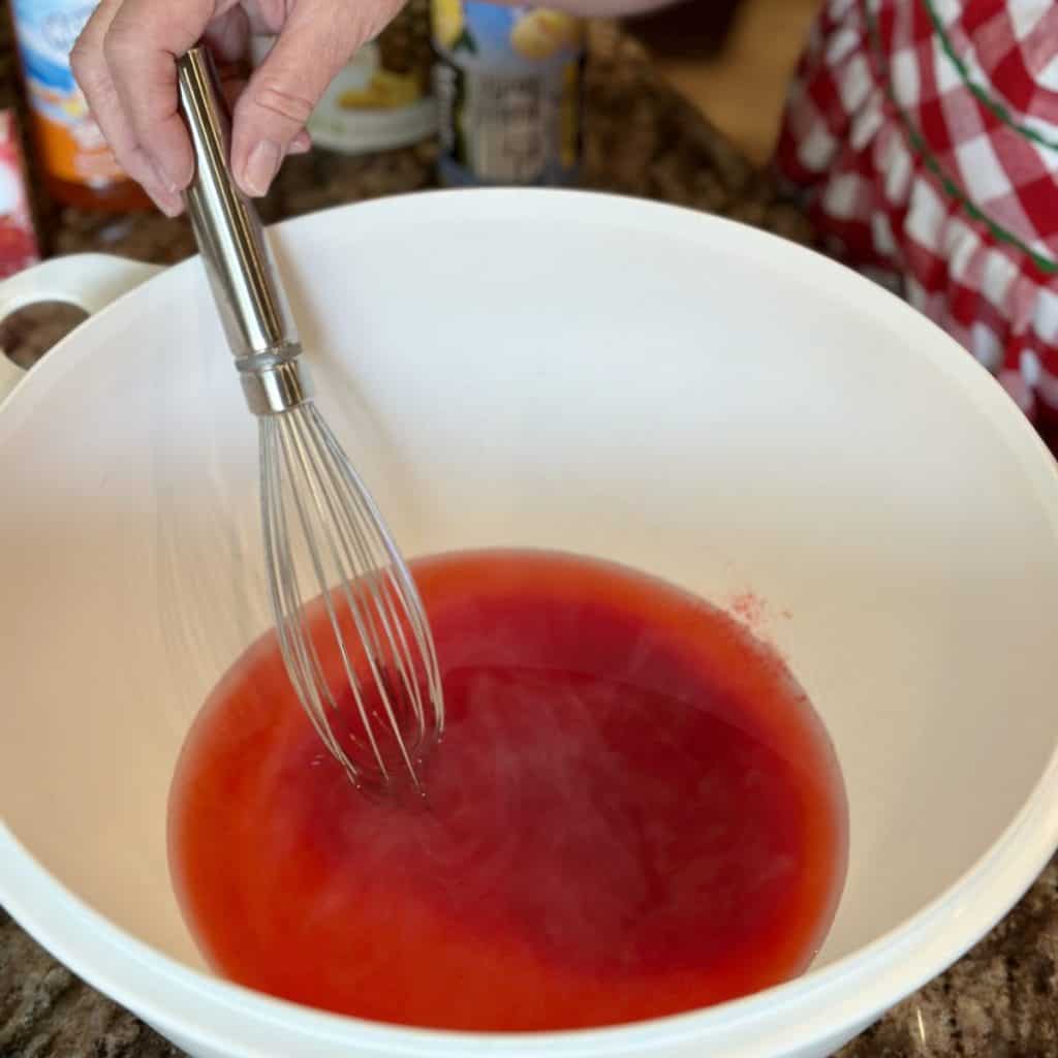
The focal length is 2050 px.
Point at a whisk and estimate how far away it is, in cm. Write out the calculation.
Pixel: (310, 496)
Endpoints: (183, 57), (395, 782)
Apparent size = √((395 − 183)² + (782 − 57)²) = 755 px
True size ≈ 23.1 cm
Distance = focal length × true size / apparent size = 2050 × 23.1 / 755 = 62.7 cm
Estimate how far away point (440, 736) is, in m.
0.647
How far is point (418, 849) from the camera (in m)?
0.610
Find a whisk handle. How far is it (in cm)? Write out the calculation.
Pixel: (237, 250)
Endpoints: (186, 56), (278, 411)
Apparent size = √((278 − 186)² + (411 − 56)²) = 367 px
True size ≈ 10.0 cm
Distance = focal length × true size / apparent size = 2050 × 10.0 / 367 = 55.9 cm
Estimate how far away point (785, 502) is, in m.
0.653
